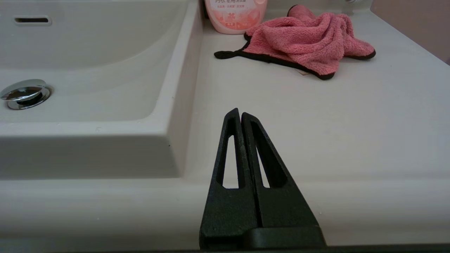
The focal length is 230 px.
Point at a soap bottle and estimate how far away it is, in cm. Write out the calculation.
Location: (235, 14)
Edges: (208, 17), (264, 17)
Apparent size = 264 - 208 = 56 px
Real size: about 9.7 cm
Distance from the camera = focal length * real size / apparent size = 230 * 9.7 / 56 = 39.8 cm
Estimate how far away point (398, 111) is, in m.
0.256
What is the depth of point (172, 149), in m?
0.173
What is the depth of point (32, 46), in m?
0.418
